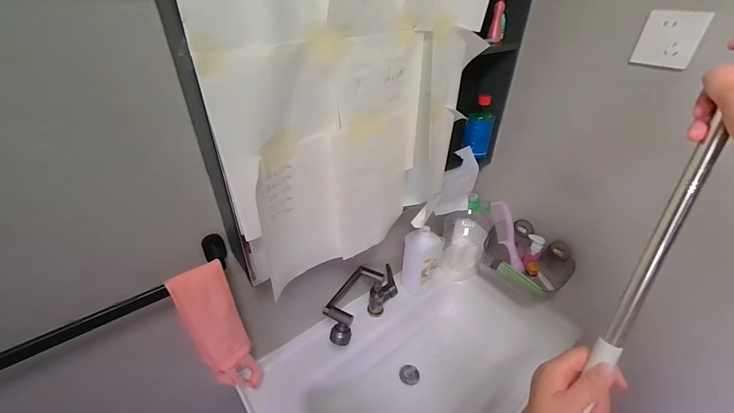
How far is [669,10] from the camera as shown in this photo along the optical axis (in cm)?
55.2

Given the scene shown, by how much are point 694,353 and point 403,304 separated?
100.4 cm

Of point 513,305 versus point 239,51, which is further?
point 513,305

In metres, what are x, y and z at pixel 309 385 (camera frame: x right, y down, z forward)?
(-0.139, 0.436, 0.781)

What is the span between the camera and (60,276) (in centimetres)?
33.1

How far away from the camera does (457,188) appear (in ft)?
2.835

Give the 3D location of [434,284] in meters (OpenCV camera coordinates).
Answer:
(0.218, 0.251, 1.032)

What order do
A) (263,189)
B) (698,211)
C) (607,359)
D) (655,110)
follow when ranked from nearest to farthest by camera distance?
1. (607,359)
2. (263,189)
3. (655,110)
4. (698,211)

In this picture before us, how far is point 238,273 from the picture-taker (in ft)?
2.063

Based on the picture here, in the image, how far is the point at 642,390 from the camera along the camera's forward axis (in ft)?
3.791

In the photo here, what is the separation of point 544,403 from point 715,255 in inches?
47.85

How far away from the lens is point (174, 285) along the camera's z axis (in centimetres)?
48.7

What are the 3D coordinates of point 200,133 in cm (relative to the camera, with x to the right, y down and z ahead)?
(-24.0, -10.6, 46.3)

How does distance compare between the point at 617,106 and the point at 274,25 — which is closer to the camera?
the point at 274,25

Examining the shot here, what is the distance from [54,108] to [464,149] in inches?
31.57

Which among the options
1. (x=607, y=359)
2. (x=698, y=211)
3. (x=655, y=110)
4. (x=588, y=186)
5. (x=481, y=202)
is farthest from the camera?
(x=698, y=211)

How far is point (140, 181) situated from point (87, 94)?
0.145 m

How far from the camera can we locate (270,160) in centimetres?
43.9

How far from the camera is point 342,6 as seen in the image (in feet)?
1.333

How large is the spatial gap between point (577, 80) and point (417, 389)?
87.3 centimetres

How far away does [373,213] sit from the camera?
0.638 metres

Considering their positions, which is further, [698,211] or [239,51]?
[698,211]

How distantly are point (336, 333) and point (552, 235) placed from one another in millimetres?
624
